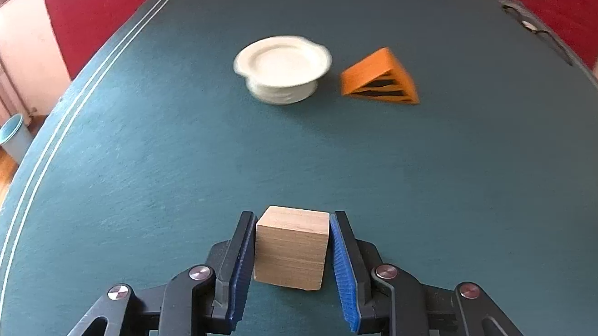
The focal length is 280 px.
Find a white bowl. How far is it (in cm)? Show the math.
Location: (282, 75)
Opposite edges: (234, 70), (328, 70)
Span in the image = 328 - 234 = 94 px
Real span ≈ 6.4 cm
Depth = focal length · real span / span in the image = 280 · 6.4 / 94 = 19.1 cm
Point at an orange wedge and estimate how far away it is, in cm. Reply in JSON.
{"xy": [381, 79], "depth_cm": 18.5}
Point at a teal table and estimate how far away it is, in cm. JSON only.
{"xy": [158, 168], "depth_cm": 16.0}
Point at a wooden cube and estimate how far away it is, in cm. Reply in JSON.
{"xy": [291, 250], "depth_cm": 10.4}
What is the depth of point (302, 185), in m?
0.153
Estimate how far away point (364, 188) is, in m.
0.152
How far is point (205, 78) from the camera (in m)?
0.218
